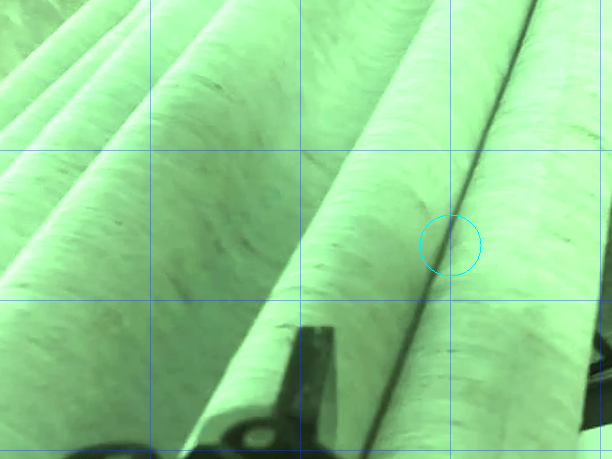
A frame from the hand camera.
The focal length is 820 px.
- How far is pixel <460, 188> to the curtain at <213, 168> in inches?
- around 4.7 in
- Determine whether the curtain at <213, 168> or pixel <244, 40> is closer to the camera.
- the curtain at <213, 168>
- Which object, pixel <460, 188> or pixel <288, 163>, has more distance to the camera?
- pixel <288, 163>
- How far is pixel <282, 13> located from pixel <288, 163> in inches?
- around 4.3 in
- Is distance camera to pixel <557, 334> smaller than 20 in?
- yes
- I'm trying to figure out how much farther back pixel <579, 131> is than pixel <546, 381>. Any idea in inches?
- around 4.7 in
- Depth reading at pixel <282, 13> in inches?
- around 19.9 in
